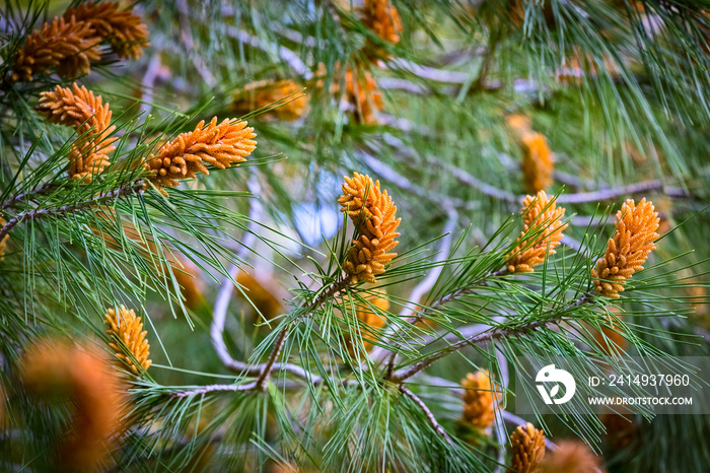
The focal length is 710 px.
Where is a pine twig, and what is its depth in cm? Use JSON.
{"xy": [484, 339], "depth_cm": 36.4}
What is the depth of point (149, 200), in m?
0.345
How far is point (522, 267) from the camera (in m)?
0.370
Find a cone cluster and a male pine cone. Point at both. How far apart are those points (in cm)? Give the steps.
Cone cluster: pixel (83, 395), depth ≈ 30.1 cm
Male pine cone: pixel (201, 151), depth ≈ 31.4 cm
Offset across the image ≈ 11.5 cm
Depth offset = 31.4 - 30.1 = 1.3 cm
Total distance = √(offset across the image² + depth offset²) = √(11.5² + 1.3²) = 11.6 cm
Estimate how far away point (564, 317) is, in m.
0.350
